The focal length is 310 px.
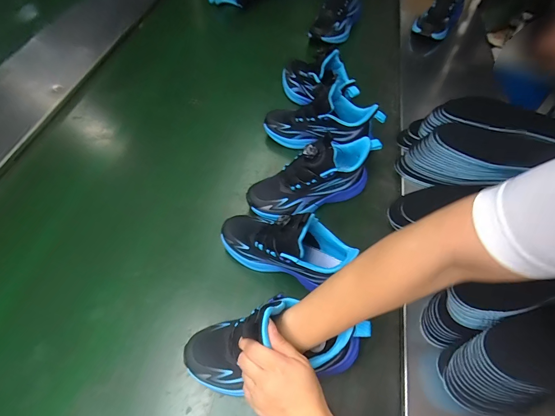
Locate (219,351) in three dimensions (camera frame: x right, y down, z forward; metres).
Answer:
(-0.074, 0.184, 0.392)

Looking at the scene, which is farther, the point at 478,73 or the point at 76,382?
the point at 478,73

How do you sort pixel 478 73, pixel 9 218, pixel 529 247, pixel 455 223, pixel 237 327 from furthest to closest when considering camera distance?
pixel 478 73 → pixel 9 218 → pixel 237 327 → pixel 455 223 → pixel 529 247

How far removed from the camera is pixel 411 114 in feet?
5.304

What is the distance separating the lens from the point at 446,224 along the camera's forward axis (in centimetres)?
25.2

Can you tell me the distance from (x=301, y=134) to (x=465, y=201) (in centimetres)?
40.3

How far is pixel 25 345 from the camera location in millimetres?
453

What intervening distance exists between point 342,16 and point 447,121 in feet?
1.701

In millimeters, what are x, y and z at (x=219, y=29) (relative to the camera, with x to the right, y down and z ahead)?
(-291, -889, 1529)

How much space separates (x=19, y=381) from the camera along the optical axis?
0.418 metres

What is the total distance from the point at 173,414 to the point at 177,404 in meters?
0.012

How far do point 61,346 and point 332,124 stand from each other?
1.840 feet

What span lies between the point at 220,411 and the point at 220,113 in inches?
23.39

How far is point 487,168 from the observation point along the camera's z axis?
50.7cm

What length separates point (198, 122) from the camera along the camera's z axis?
0.705 m

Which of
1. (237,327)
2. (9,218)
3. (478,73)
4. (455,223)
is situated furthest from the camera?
(478,73)

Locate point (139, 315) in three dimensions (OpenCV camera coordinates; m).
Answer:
(-0.211, 0.164, 0.470)

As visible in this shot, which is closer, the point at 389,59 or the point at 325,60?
the point at 325,60

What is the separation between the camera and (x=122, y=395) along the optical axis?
412mm

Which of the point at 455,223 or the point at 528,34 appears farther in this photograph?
the point at 528,34

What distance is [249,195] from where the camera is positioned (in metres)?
0.535

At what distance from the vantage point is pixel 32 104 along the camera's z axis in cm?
108.3

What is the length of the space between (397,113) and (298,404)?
0.637 m
